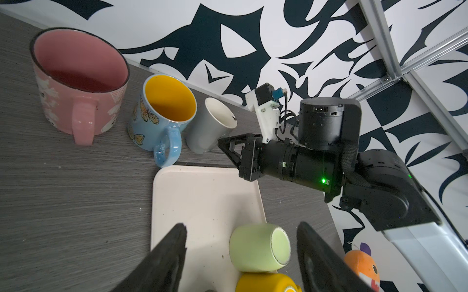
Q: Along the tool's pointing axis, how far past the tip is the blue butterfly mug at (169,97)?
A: 23.1 centimetres.
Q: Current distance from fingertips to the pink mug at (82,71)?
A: 29.7 centimetres.
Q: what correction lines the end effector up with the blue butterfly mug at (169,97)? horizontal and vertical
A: Left: 12.3 centimetres, up: 2.0 centimetres.
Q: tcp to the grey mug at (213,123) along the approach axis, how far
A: 22.4 centimetres.
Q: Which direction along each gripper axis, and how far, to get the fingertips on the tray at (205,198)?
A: Left: 7.0 centimetres, down: 17.2 centimetres, forward: 19.7 centimetres.
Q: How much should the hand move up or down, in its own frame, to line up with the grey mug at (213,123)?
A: Down: 2.3 centimetres.
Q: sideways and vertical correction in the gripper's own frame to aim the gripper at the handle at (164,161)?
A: Left: 12.0 centimetres, down: 6.1 centimetres.
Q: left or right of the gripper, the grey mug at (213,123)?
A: Left.
